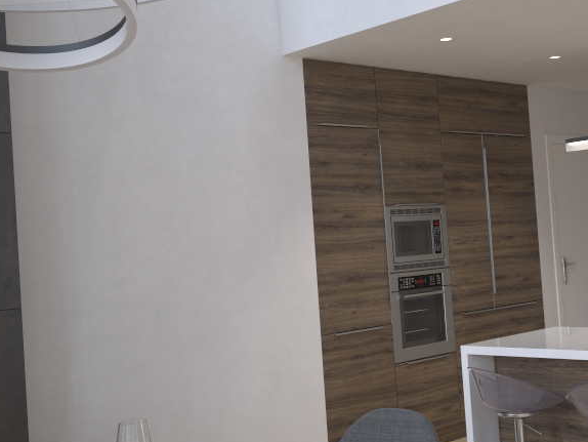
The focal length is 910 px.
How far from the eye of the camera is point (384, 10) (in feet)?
15.3

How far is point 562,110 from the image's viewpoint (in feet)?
23.4

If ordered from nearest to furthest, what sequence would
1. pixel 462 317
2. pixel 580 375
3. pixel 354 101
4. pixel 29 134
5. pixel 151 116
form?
pixel 580 375 < pixel 29 134 < pixel 151 116 < pixel 354 101 < pixel 462 317

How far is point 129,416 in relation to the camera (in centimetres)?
456

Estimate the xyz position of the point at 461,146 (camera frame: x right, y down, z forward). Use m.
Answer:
(1.17, -0.53, 6.30)

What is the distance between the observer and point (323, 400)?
17.5ft

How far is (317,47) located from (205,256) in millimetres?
1343

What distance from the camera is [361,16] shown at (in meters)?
4.80

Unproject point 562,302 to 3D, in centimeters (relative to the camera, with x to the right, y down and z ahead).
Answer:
(210, 63, 694)

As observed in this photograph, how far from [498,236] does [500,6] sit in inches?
95.3

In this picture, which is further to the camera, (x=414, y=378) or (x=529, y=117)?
(x=529, y=117)

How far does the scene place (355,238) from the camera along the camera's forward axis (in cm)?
559

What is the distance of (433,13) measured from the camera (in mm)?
4509

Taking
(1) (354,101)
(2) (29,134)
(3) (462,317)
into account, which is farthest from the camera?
(3) (462,317)

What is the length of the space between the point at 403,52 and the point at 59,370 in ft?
8.71

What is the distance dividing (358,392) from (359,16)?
2.24 m

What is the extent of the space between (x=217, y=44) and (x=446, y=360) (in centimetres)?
259

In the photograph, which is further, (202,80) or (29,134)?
(202,80)

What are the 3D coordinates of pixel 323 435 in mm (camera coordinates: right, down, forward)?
(173, 1250, 5326)

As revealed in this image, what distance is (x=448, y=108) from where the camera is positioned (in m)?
6.23

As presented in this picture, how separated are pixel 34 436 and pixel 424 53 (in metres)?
3.05

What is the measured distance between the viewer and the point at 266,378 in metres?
5.10

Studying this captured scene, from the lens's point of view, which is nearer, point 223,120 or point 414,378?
point 223,120
